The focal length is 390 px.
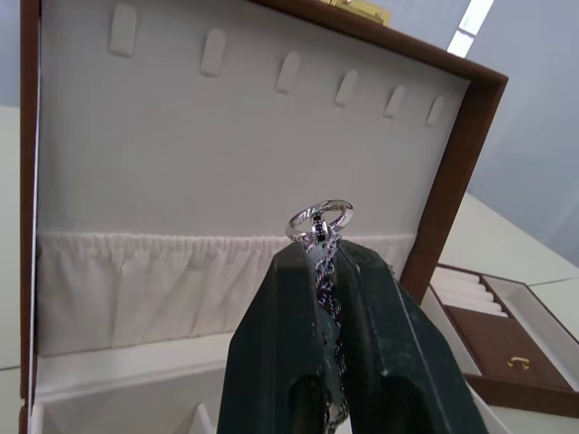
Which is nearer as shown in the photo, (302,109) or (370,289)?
(370,289)

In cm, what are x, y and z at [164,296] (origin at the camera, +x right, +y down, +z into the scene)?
(-5.9, 3.8, 18.3)

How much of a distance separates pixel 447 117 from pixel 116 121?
179 millimetres

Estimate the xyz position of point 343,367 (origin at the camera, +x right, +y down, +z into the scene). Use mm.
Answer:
(10, 28, 73)

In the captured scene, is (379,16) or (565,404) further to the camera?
(565,404)

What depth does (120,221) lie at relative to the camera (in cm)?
16.1

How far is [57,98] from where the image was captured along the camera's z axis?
0.441 ft

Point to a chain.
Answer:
[318,239]

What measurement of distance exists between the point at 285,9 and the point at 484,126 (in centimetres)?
13.8

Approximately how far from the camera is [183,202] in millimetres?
171

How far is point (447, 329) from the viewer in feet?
1.076

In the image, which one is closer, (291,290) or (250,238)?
(291,290)

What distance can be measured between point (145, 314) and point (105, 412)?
0.043 meters

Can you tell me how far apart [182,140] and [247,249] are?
0.063 meters

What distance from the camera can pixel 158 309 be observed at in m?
0.184

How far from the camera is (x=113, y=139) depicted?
0.148m

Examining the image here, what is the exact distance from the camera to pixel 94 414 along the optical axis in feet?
0.536

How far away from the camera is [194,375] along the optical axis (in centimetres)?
18.4
